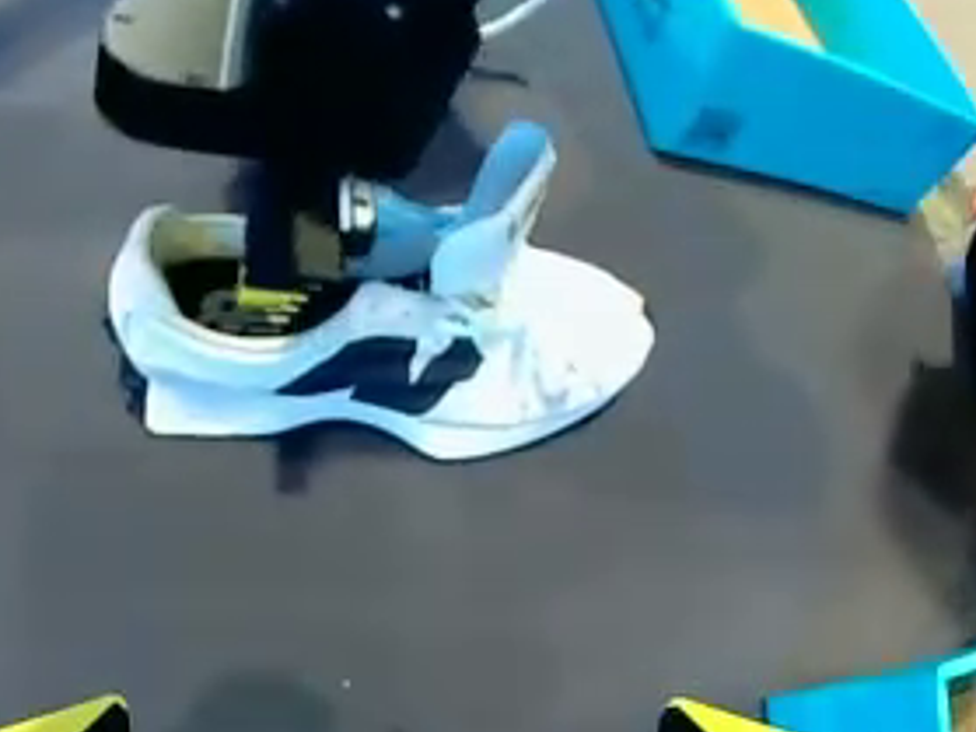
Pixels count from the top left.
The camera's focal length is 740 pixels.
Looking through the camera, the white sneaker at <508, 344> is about 36.1 cm away.
